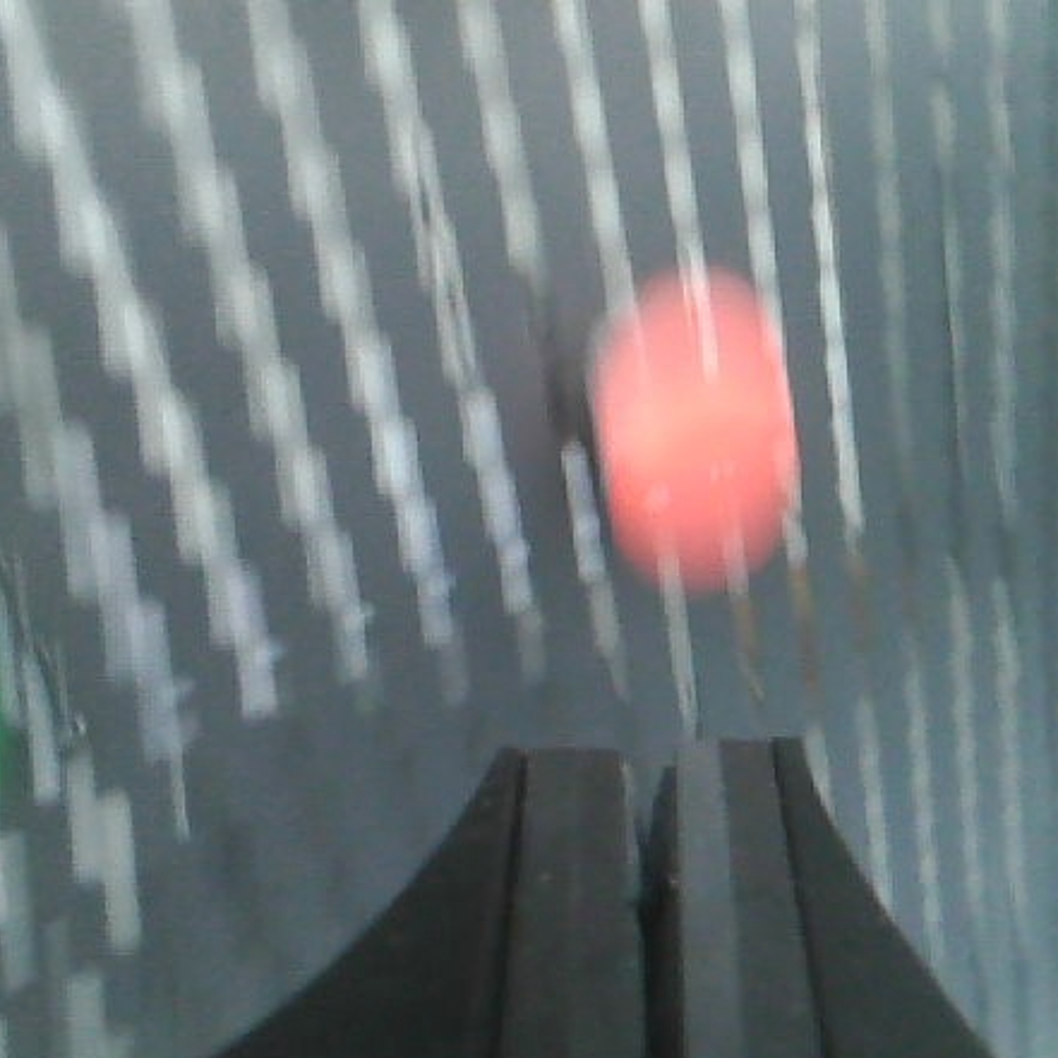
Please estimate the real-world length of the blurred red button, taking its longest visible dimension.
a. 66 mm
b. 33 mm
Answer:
a
